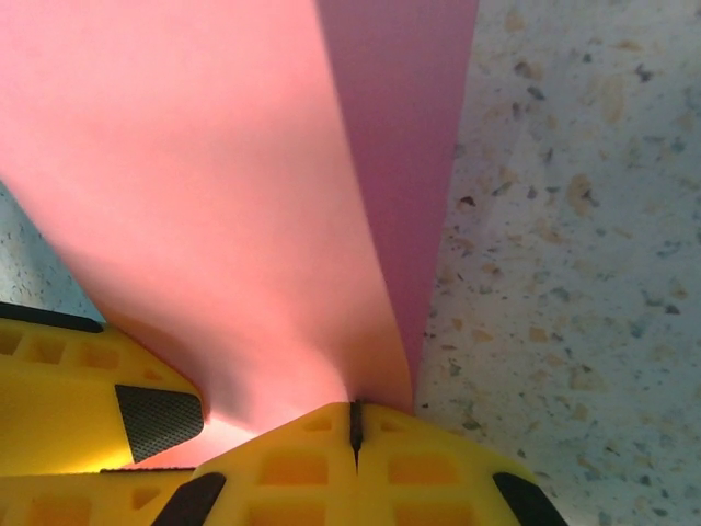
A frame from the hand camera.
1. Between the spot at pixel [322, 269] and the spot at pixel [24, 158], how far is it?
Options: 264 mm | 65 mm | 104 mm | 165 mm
104 mm
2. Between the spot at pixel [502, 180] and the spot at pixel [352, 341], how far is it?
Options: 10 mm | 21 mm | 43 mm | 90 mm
43 mm
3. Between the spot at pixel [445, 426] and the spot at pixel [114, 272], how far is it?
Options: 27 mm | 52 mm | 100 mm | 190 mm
100 mm
